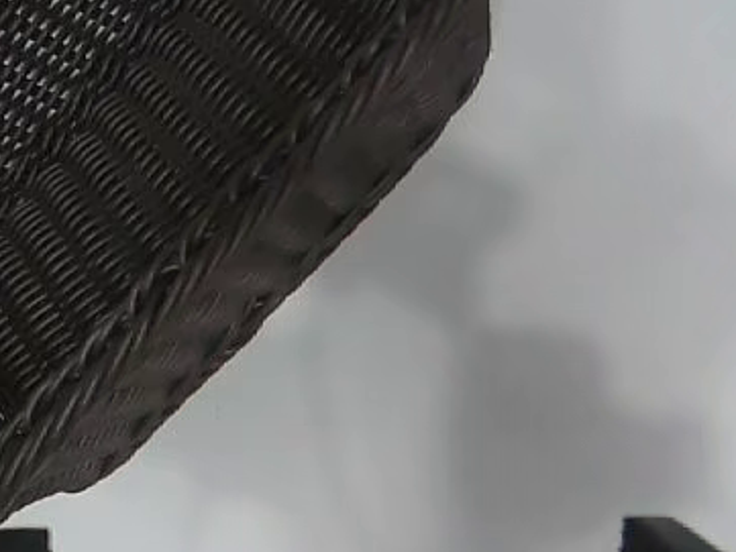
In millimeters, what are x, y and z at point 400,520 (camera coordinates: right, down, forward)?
(11, 81, 342)

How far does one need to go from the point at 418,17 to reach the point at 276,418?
0.163 metres

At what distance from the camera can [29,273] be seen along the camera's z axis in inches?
16.29

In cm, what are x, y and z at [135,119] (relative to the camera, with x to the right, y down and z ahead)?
(-9.2, -6.2, 41.3)

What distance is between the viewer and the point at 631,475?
0.320 metres

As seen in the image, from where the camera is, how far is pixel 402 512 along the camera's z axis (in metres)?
0.343

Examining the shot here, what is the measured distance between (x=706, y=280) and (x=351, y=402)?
0.122 metres

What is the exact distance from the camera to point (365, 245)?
0.382 m

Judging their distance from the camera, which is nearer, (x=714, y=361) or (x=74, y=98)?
(x=714, y=361)

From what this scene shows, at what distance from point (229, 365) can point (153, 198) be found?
7.6 centimetres

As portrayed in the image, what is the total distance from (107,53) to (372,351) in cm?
15.8

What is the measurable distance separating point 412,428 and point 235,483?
0.069m

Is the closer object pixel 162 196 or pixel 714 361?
pixel 714 361

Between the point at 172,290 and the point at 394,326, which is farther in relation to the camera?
the point at 394,326

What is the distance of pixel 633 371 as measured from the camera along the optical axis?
0.330m

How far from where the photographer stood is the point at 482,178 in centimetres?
37.4

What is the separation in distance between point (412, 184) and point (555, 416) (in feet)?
0.333

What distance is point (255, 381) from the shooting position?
381mm

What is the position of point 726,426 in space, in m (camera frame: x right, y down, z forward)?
(0.106, 0.045, 0.314)

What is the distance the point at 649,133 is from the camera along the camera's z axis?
35.5cm

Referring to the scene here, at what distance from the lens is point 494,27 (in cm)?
39.3
